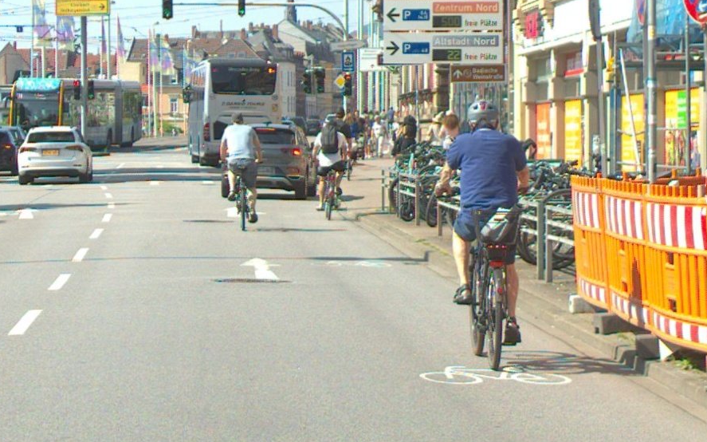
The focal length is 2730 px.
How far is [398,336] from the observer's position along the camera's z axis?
68.7ft

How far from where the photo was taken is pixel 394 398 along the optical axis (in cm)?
1619

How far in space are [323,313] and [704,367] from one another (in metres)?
6.77

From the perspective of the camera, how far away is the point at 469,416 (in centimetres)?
1525

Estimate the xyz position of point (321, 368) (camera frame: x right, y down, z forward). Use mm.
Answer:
(-213, 972, 18061)

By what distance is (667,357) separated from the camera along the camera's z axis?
59.3ft

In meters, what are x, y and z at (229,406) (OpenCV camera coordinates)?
(-0.70, 1.04, 15.49)

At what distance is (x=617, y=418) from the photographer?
50.4ft

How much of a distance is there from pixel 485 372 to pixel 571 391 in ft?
4.16

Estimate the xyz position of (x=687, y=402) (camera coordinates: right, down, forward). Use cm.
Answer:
(198, 107, 1638)

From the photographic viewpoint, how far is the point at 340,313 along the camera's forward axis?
78.0 ft

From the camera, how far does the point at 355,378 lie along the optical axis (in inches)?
683

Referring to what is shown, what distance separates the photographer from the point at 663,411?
1573cm

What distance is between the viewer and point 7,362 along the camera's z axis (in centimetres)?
1831

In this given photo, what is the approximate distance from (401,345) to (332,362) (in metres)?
1.67
